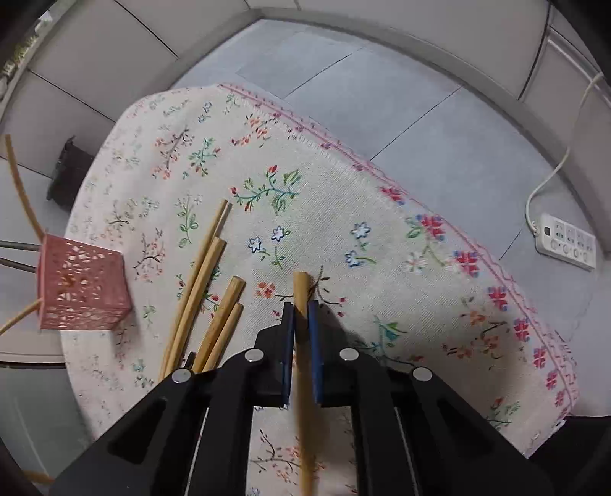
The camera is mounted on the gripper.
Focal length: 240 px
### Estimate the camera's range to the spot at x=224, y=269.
It's about 6.0 in away.

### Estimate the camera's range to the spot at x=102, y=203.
It's about 9.2 in away.

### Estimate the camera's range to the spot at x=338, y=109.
It's about 17.8 in away.

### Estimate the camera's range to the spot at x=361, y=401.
It's about 2.2 in away.

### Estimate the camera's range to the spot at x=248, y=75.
It's about 22.9 in away.

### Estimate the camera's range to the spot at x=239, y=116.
It's about 6.9 in away.

